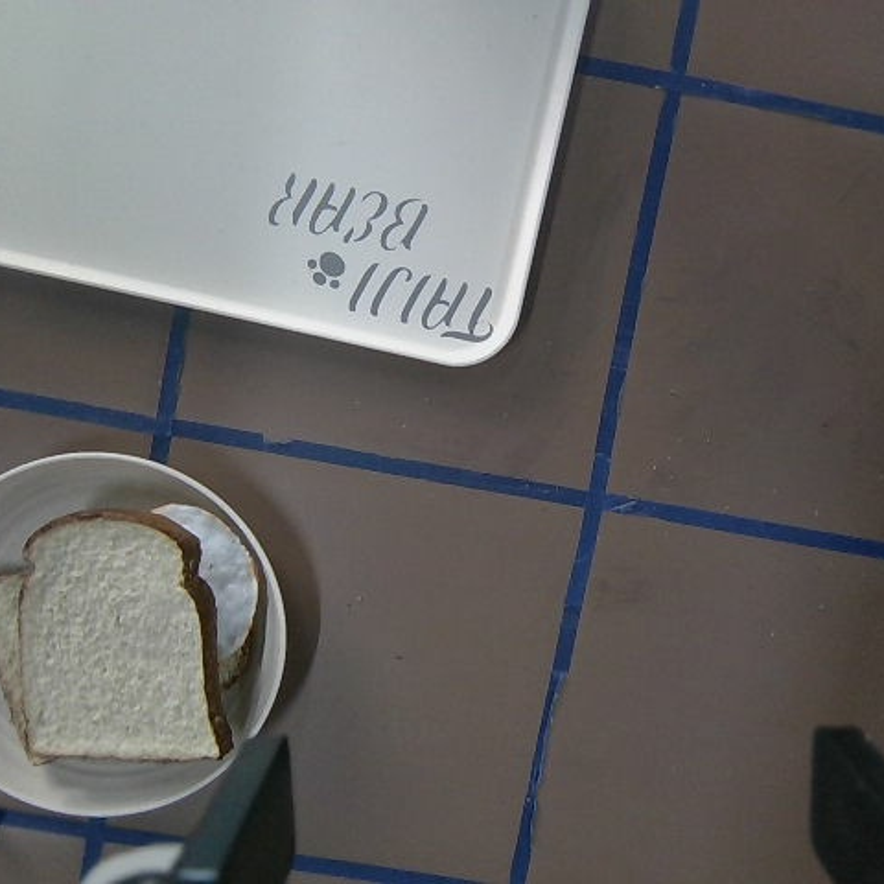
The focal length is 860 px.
The along-axis distance from the fingertips to the bread at x=120, y=682 works out to 26.7 centimeters.
The TCP must translate sideways to align with the bread at x=120, y=682, by 20.0 centimeters left.
